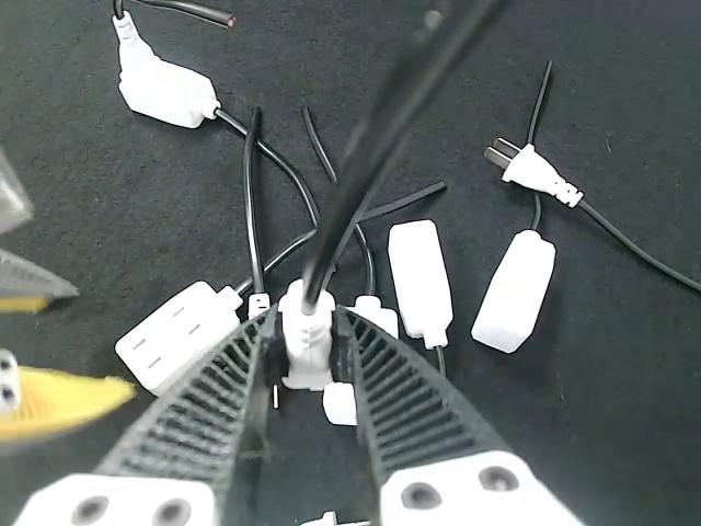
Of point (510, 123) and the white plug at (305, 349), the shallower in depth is the white plug at (305, 349).
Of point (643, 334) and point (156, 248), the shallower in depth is point (643, 334).
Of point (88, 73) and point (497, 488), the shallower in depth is point (497, 488).
